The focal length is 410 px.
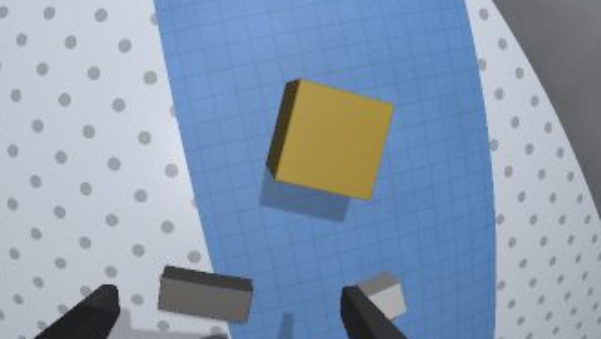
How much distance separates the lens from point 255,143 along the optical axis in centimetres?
27.5

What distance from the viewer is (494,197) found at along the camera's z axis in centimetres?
31.6

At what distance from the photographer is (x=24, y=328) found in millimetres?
269

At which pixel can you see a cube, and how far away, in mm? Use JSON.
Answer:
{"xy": [328, 139], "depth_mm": 225}

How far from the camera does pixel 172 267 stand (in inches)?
10.89

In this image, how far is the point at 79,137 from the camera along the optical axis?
254 millimetres

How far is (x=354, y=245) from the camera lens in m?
0.30

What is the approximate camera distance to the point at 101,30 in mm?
244

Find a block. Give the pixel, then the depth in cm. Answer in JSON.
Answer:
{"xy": [204, 294], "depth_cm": 26.2}

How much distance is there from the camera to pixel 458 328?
1.091ft
